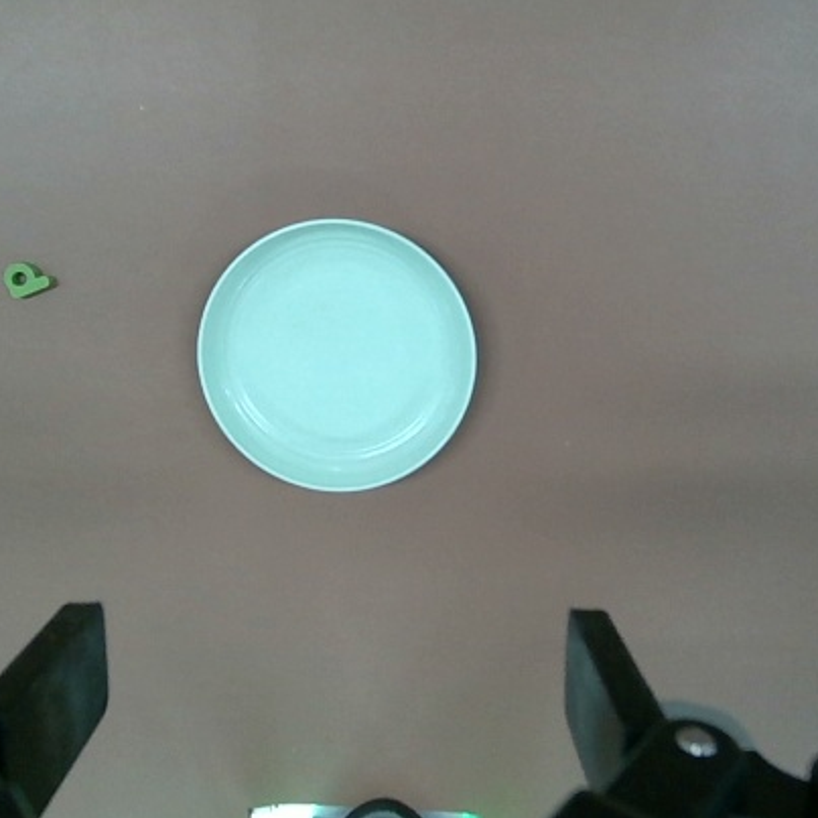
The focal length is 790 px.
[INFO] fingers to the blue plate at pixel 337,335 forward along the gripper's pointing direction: 41.9 centimeters
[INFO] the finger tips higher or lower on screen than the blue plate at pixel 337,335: Lower
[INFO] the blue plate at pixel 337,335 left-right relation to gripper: Left
